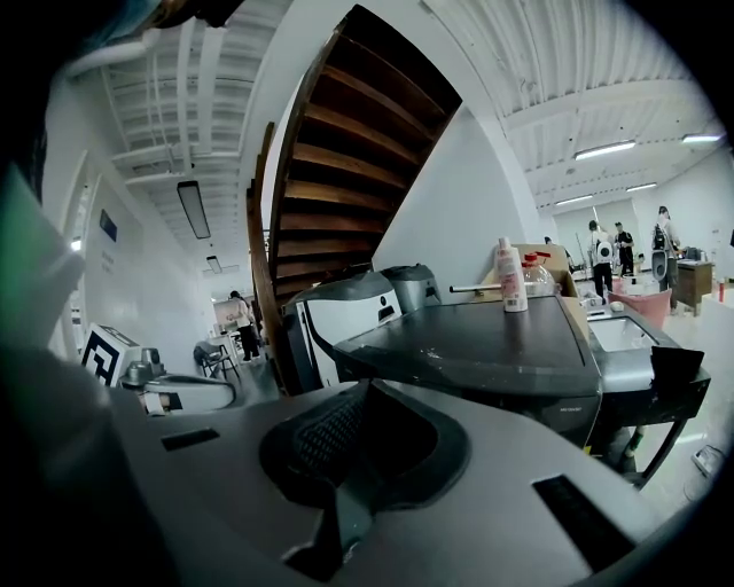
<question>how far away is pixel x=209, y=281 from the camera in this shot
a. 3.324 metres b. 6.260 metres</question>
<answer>a</answer>
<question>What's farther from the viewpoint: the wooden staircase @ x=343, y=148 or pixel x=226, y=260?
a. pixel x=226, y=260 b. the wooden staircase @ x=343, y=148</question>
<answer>a</answer>
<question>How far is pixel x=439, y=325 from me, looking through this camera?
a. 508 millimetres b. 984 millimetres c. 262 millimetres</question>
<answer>a</answer>
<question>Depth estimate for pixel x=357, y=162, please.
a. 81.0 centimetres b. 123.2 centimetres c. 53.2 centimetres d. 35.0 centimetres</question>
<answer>b</answer>
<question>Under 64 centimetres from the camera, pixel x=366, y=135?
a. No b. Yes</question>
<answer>a</answer>
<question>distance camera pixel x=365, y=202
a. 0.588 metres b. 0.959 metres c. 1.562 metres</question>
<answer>c</answer>
